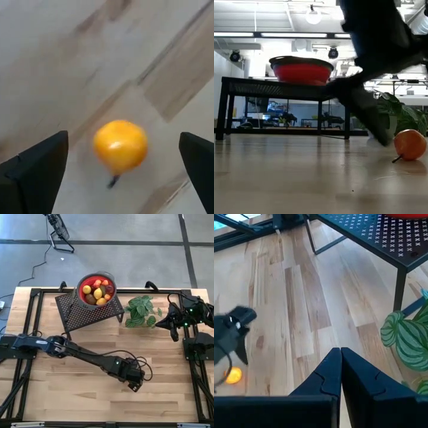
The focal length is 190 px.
The spot at pixel (62, 85) has a depth from the camera of 12 cm.
From the viewpoint of this photo, the spot at pixel (23, 86) is 11 cm away.
The distance from the camera to the spot at pixel (182, 170) exceeds that to the spot at pixel (73, 128) by 2 cm.
Measured point to point, the small orange fruit at (119, 146) and the spot at pixel (182, 170) are 7 cm apart.
The small orange fruit at (119, 146) appears at a camera distance of 10 cm.
The spot at pixel (200, 38) lies at roughly 13 cm from the camera.
